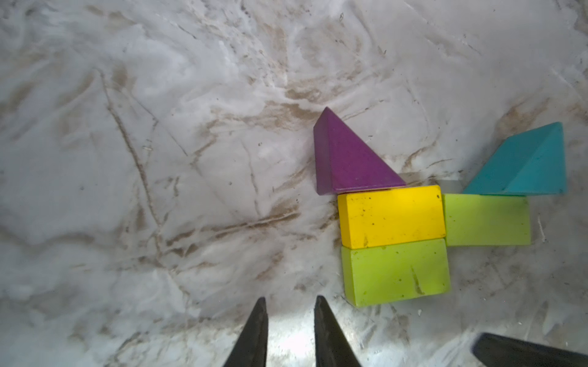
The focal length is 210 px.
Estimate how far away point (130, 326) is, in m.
0.112
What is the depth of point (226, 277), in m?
0.120
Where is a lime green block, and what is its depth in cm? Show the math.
Pixel: (390, 273)
Edges: (343, 277), (448, 268)
Apparent span = sqrt((448 - 343)^2 + (277 - 268)^2) = 105 px
Real span ≈ 6.2 cm
Distance from the camera = focal length * real span / apparent span = 210 * 6.2 / 105 = 12.4 cm
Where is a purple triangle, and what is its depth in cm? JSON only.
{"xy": [352, 170], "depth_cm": 10.3}
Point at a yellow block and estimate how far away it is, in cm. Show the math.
Pixel: (399, 216)
Edges: (339, 222), (442, 211)
Apparent span = sqrt((442 - 339)^2 + (222 - 211)^2) = 104 px
Real span ≈ 6.2 cm
Distance from the camera = focal length * real span / apparent span = 210 * 6.2 / 104 = 12.5 cm
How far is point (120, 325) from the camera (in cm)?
11.2
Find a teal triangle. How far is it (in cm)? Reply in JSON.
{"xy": [525, 167], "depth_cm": 11.7}
